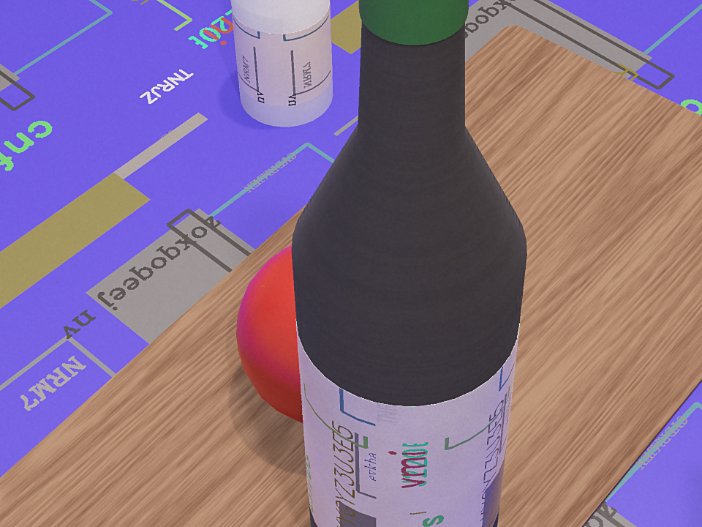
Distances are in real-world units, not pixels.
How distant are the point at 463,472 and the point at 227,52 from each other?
37.3 cm

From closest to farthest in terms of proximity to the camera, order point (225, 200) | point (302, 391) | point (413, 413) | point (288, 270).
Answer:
point (413, 413) → point (302, 391) → point (288, 270) → point (225, 200)

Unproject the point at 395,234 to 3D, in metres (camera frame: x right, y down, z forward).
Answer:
(0.013, -0.009, 0.451)

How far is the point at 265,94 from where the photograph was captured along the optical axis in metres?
0.78

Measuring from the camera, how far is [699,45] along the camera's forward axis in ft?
2.73

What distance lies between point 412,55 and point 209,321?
1.053 feet

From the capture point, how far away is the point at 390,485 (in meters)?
0.53

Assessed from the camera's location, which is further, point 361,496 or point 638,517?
point 638,517

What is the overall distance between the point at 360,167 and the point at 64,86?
408mm

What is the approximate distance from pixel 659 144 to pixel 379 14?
40.6cm

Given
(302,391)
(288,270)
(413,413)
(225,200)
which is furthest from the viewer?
(225,200)

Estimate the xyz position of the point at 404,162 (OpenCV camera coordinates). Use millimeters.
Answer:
(15, -29, 439)

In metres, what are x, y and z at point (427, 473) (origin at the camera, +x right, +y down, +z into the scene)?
(0.026, 0.072, 0.524)

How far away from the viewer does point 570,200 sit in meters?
0.76

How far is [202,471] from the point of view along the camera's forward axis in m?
0.66

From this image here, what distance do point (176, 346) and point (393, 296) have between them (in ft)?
0.85

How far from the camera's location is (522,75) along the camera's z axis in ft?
2.67

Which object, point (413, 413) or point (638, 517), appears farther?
point (638, 517)

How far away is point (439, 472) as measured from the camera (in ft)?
1.72

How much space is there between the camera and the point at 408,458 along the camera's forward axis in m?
0.52

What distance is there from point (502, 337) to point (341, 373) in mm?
53

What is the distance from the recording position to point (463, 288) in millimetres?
462
